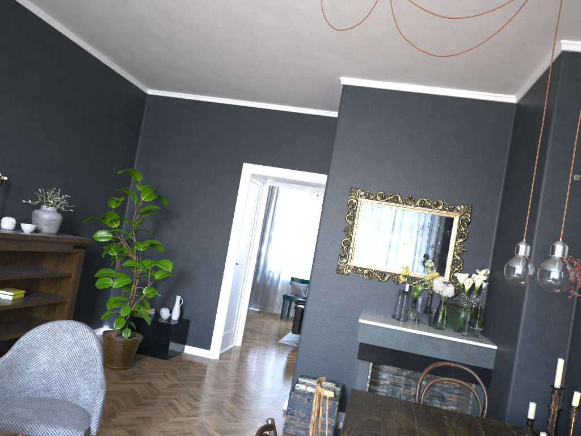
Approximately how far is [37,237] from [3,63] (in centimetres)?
137

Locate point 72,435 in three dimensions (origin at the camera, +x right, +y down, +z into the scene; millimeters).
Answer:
(-1019, 981, 2356)

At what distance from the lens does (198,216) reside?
5924mm

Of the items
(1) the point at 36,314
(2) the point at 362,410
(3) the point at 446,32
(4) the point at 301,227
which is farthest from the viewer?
(4) the point at 301,227

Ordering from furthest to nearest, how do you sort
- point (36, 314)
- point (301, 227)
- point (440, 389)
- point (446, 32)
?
point (301, 227) > point (36, 314) > point (440, 389) > point (446, 32)

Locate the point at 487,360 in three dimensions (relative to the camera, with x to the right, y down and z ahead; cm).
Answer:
(142, 97, 363)

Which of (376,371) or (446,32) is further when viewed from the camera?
(376,371)

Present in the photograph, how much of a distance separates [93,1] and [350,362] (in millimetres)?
3577

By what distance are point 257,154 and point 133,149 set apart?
1.52m

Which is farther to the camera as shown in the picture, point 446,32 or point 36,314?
point 36,314

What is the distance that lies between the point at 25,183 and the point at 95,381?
2.46 m

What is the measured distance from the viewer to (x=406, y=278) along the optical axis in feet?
14.2

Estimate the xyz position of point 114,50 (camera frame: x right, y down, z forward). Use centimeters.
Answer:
(-170, -170, 488)

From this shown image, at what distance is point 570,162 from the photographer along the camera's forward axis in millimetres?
3153

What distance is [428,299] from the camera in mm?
4223

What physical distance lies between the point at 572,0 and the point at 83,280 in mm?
4991

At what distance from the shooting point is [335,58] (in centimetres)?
412

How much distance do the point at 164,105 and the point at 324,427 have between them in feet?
13.6

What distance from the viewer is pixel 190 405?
4.12m

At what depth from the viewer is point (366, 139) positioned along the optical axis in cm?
449

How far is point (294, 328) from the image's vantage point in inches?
290

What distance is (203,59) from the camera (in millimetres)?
4699

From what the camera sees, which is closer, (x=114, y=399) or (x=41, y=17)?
(x=114, y=399)
